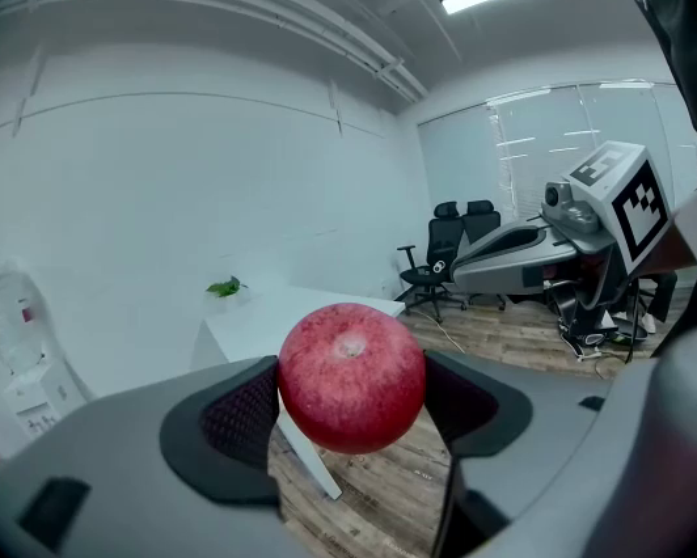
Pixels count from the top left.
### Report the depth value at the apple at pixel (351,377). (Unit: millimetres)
Around 63mm.

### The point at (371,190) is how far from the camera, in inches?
Around 80.3in.

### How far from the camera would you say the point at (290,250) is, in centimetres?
Around 138.0cm.

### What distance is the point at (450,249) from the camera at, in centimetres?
Around 176.0cm.

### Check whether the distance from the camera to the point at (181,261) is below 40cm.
No.

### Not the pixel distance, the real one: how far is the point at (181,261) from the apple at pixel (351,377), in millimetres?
Around 1215mm.

